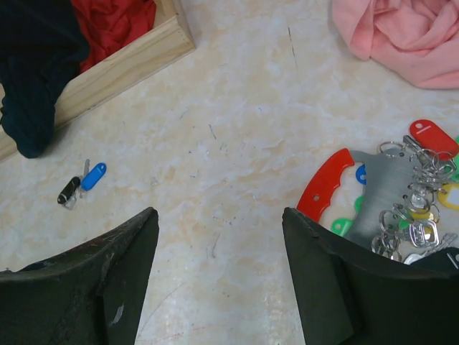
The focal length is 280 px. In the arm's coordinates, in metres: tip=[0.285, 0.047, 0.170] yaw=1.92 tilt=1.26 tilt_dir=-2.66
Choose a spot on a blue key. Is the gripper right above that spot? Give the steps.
Blue key: pixel (91, 179)
Going straight down, the gripper lands at: (281, 245)
Offset right in the picture ~ -0.269 m
Offset up in the picture ~ 0.103 m
Picture right, in the arm's axes = (cos(yaw), sin(yaw)) = (cos(1.92), sin(1.92)) = (-0.342, 0.940)
Picture up, in the arm's axes = (-sin(yaw), cos(yaw)) = (-0.940, -0.342)
Move = offset right * picture right + offset up * picture up = -0.269 * (-0.342, 0.940) + 0.103 * (-0.940, -0.342) = (-0.005, -0.288) m
Target = tip + move = (0.285, 0.047) + (-0.005, -0.288) = (0.280, -0.241) m
Length of the move = sqrt((-0.005)**2 + (-0.288)**2) = 0.288 m
Lined up (within 0.02 m)? 0.288 >= 0.02, so no
